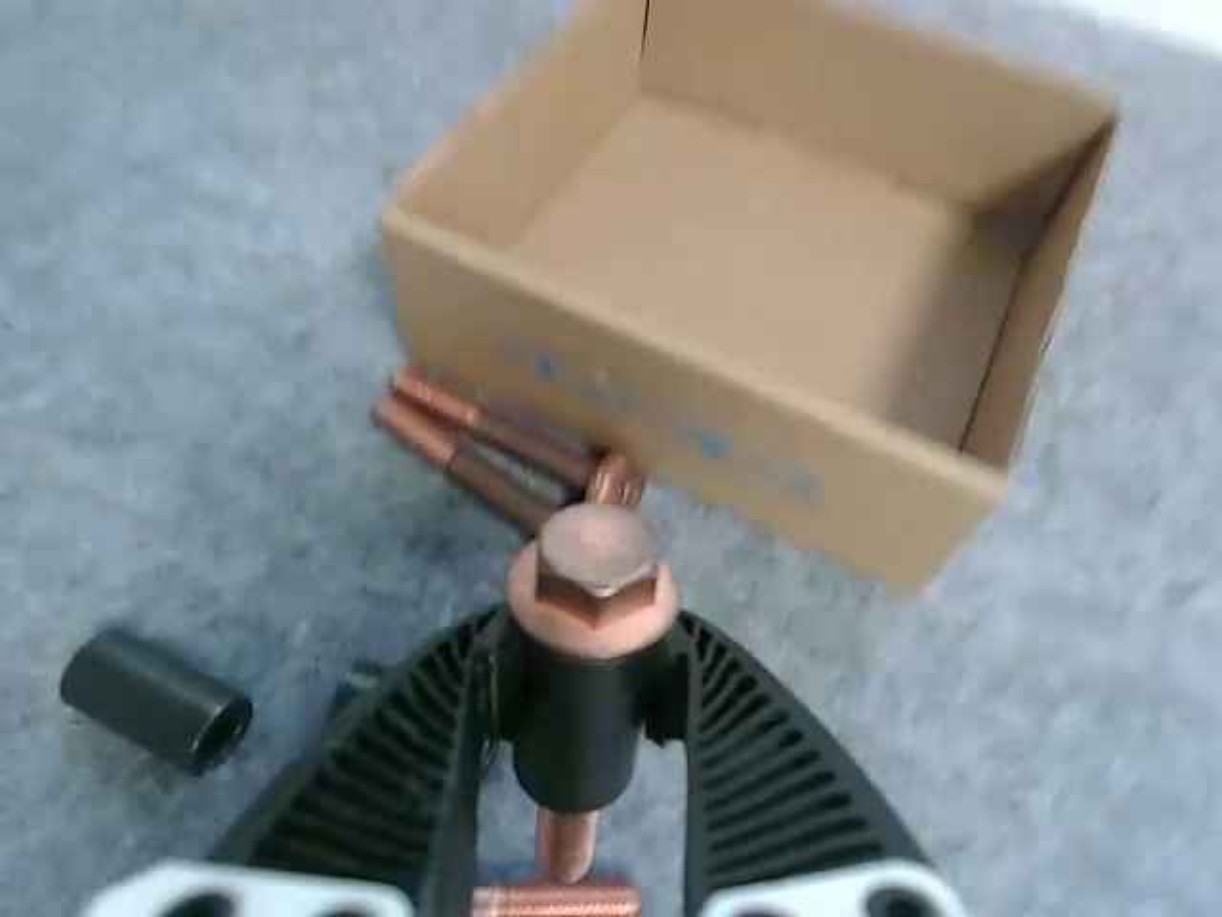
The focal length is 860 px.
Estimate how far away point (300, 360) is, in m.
0.242
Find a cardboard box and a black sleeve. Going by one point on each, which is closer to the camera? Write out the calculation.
Cardboard box: at (764, 449), depth ~ 19.7 cm
Black sleeve: at (575, 738), depth ~ 11.6 cm
Depths: 11.6 < 19.7
Closer to the camera: black sleeve
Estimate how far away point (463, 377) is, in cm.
23.4
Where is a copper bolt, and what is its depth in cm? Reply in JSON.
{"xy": [594, 568], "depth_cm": 10.5}
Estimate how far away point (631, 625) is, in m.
0.107
